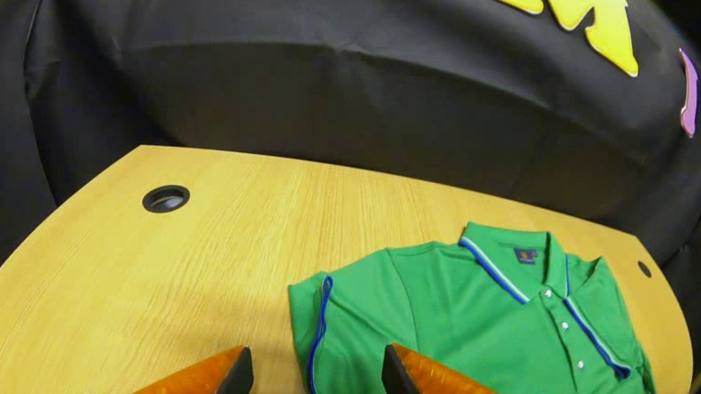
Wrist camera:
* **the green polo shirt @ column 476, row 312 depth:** 20.5 cm
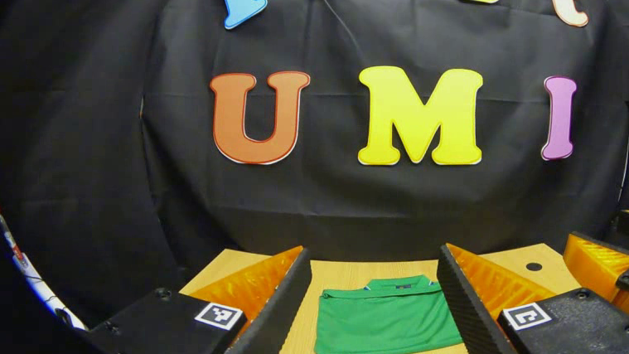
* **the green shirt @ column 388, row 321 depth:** 47.2 cm
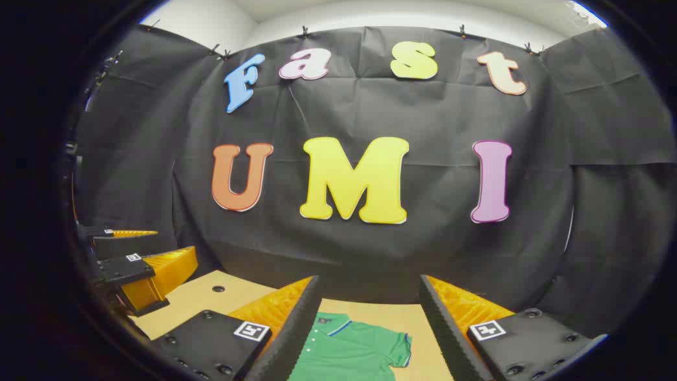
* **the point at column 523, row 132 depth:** 51.6 cm
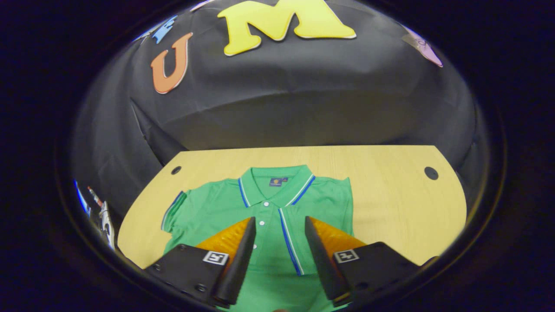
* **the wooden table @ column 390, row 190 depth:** 21.5 cm
